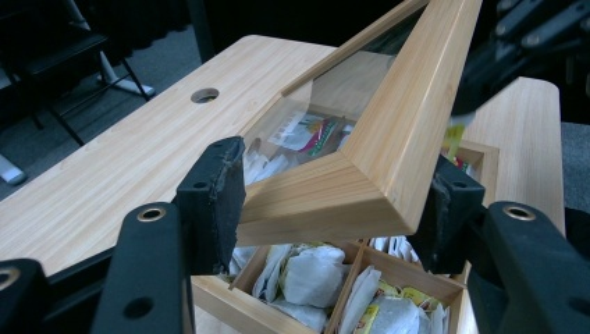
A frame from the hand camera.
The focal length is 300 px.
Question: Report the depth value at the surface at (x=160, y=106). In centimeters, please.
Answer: 51.3 cm.

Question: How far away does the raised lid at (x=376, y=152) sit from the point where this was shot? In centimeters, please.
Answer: 8.3 cm.

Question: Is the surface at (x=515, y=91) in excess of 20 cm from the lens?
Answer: Yes.

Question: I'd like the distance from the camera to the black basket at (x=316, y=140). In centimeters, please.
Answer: Not found.

